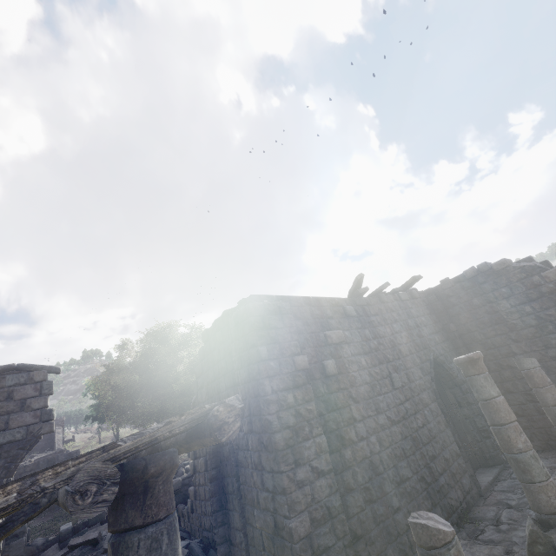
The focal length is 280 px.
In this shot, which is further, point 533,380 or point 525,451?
point 533,380

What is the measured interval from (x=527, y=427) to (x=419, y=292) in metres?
6.16

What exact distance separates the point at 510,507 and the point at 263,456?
722 cm

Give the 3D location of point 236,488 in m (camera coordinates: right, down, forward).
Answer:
(-1.19, 6.05, 7.99)

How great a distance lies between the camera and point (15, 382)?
9125 millimetres

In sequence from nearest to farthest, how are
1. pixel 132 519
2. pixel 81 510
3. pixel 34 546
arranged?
pixel 81 510, pixel 132 519, pixel 34 546

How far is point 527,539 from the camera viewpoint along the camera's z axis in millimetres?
5180

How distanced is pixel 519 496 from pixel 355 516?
5.46m

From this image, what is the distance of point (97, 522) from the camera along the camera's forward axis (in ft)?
34.7

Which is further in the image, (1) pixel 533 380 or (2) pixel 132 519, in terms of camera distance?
(1) pixel 533 380

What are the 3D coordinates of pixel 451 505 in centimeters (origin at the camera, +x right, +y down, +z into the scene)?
(480, 629, 770)

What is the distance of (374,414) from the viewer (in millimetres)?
7828

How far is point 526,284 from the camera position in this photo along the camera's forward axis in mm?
10430

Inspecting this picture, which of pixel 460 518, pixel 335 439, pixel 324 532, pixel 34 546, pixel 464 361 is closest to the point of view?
pixel 324 532

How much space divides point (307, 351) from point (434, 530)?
4387 millimetres

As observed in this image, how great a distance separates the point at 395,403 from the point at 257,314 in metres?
5.35

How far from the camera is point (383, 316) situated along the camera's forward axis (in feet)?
34.4

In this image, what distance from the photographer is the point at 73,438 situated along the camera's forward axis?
52906mm

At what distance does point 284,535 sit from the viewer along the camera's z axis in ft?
17.2

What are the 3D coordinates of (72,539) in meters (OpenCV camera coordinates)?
(-6.85, 8.71, 9.27)

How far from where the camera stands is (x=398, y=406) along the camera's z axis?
8523 mm

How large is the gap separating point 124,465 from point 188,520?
11686 mm
